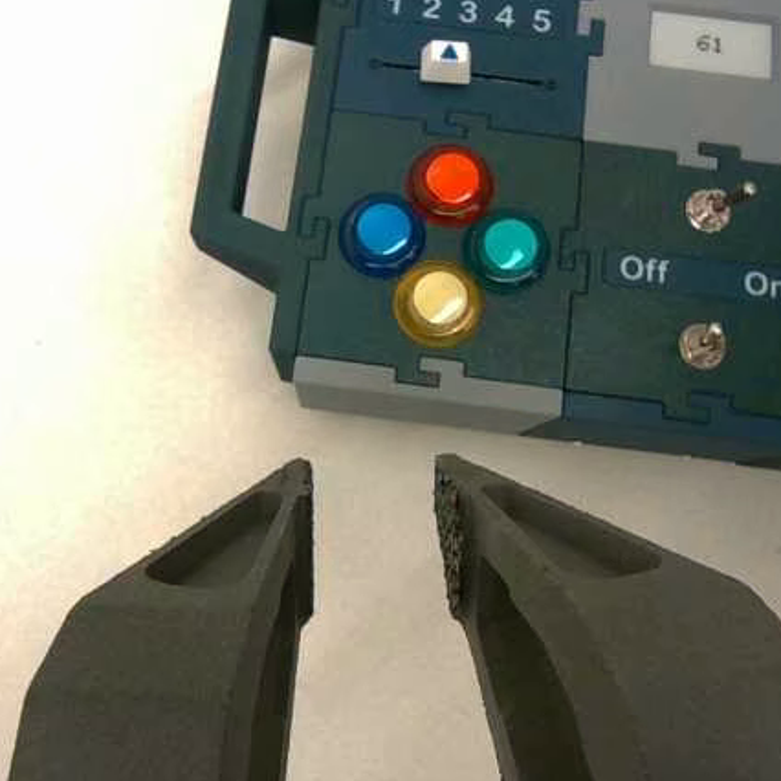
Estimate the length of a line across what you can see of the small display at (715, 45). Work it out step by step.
Actual size ≈ 5.0 cm
Edges: (650, 38), (772, 52)
Size in the image = √((772 - 650)² + (52 - 38)²) = 123 px
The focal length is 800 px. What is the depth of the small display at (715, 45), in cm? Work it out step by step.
Depth = focal length × actual size / size in the image = 800 × 5.0 / 123 = 32.5 cm
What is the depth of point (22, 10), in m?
0.41
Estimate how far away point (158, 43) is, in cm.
41.1
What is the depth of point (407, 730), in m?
0.35
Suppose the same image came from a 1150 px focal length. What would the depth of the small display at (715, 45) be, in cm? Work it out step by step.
Depth = focal length × actual size / size in the image = 1150 × 5.0 / 123 = 46.7 cm
